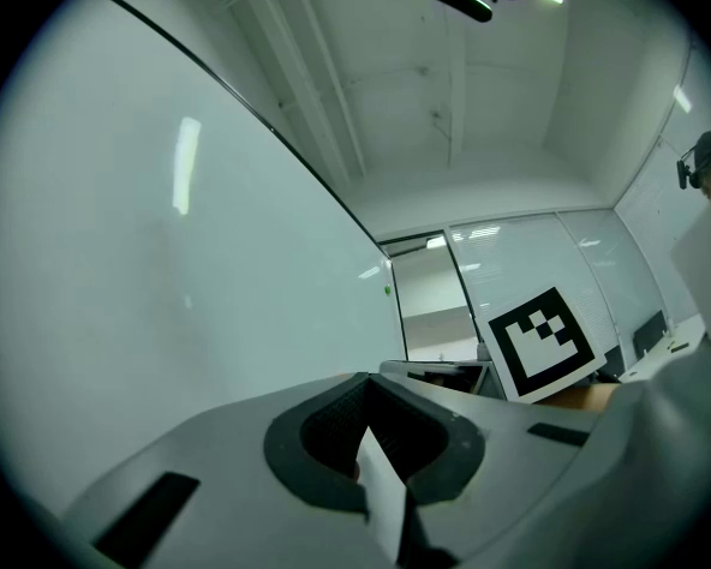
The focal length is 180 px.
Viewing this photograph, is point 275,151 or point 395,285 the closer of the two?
point 275,151

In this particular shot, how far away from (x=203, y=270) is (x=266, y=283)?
0.219 feet

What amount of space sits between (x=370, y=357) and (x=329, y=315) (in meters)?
0.137

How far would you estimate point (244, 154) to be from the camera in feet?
0.640

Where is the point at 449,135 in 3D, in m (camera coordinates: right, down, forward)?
(0.961, -1.575, 1.431)

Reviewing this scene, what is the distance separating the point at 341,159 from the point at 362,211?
62.8 centimetres

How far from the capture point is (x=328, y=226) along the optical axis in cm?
34.7

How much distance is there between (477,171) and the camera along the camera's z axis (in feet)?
5.086

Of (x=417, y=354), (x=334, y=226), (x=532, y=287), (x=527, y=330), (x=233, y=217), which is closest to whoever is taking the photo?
(x=527, y=330)

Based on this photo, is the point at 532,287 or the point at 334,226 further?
the point at 532,287

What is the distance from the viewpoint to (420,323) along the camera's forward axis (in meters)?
3.236

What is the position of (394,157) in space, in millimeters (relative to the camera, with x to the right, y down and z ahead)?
(456, -1544, 1907)

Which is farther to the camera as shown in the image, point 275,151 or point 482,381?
point 275,151

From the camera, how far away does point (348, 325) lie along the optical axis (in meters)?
0.310

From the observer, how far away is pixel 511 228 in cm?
120.9

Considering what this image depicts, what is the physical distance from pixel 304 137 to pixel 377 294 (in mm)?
1933

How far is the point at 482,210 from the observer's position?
137.9cm

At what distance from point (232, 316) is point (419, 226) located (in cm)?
160.6

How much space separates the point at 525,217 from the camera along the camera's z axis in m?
1.195

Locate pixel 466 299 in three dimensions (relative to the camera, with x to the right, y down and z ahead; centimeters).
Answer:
(78.9, 10.7, 115.6)

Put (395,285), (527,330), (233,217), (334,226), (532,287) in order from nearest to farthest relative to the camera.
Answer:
(527,330), (233,217), (334,226), (395,285), (532,287)

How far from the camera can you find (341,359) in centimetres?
26.4

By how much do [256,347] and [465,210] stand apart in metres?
1.834
